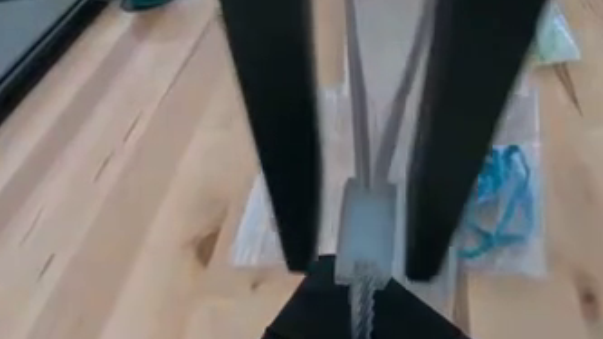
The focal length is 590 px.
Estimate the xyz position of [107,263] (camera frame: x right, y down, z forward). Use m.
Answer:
(-0.108, 0.052, 0.323)

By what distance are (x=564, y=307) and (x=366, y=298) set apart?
19.5 cm

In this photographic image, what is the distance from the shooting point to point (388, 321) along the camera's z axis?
78mm

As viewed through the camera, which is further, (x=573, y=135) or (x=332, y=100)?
(x=332, y=100)

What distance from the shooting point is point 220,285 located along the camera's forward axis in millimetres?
295

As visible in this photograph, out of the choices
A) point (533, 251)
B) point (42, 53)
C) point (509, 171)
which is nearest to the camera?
point (533, 251)

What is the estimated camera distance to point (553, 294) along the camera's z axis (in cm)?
25.4

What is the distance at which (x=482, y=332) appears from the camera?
0.25 metres

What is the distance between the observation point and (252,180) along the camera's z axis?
35.6 cm

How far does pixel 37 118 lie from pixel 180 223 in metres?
0.21

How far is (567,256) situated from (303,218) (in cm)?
22.3

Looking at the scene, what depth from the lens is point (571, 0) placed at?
1.464ft

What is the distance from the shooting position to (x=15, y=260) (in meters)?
0.34

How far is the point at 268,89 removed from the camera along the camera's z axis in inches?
2.97

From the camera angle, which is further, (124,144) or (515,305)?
(124,144)

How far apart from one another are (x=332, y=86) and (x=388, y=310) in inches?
13.67

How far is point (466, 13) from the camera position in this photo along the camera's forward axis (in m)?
0.07

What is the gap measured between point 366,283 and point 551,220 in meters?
0.23

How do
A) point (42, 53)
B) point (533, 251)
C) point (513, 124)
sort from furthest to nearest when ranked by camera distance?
point (42, 53), point (513, 124), point (533, 251)

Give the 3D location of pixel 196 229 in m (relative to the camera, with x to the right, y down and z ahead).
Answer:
(-0.059, 0.034, 0.331)

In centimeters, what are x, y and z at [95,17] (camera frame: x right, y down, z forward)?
(-21.6, -15.9, 61.5)

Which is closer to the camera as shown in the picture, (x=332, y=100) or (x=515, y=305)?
(x=515, y=305)

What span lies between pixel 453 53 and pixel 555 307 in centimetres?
21.0
